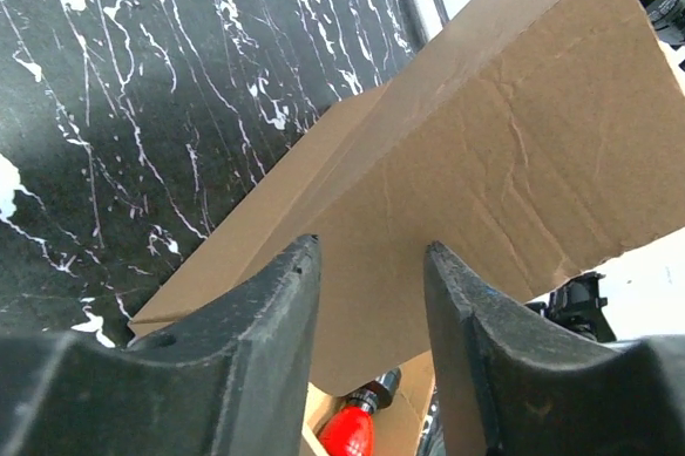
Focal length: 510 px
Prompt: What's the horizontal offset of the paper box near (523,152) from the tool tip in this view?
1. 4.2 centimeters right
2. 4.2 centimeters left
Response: 1. 4.2 centimeters right

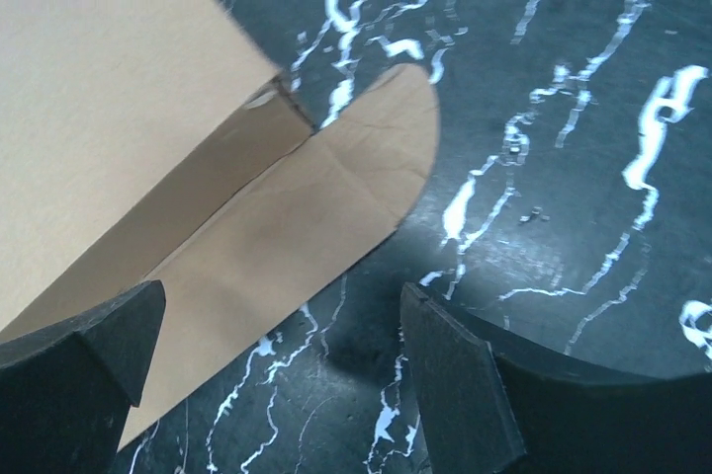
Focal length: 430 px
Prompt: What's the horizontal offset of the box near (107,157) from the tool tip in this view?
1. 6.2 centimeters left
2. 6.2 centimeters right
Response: 1. 6.2 centimeters left

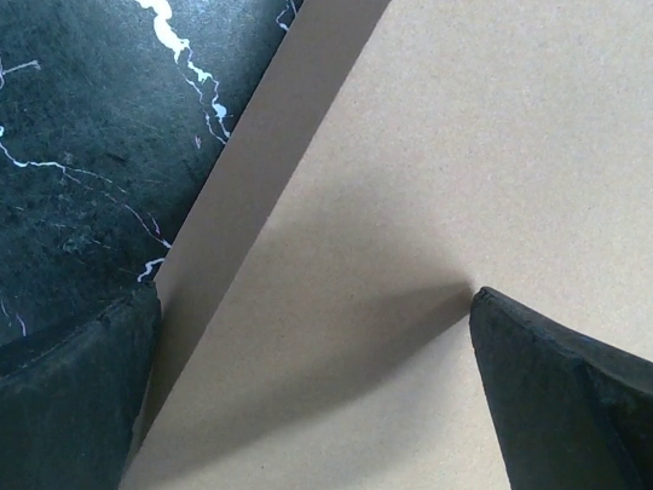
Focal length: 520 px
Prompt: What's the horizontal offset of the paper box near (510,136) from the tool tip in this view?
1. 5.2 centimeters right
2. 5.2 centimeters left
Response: 1. 5.2 centimeters right

